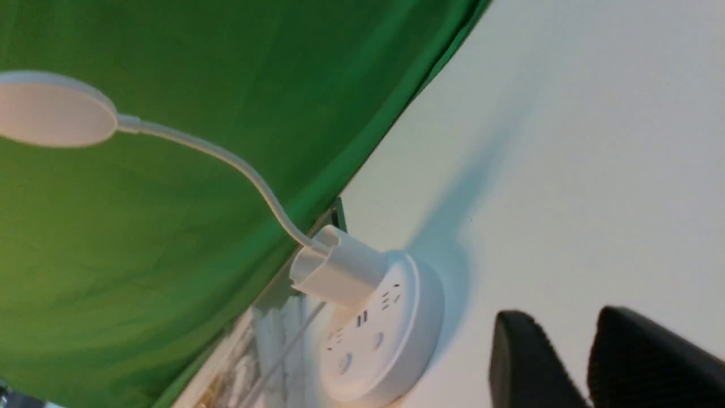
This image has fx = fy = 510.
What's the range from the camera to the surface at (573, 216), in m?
0.34
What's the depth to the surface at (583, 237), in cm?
33
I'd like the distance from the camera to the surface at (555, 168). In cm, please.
38
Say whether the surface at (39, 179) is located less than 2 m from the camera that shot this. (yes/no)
yes
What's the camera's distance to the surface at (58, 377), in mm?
816
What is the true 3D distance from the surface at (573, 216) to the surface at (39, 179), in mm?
639
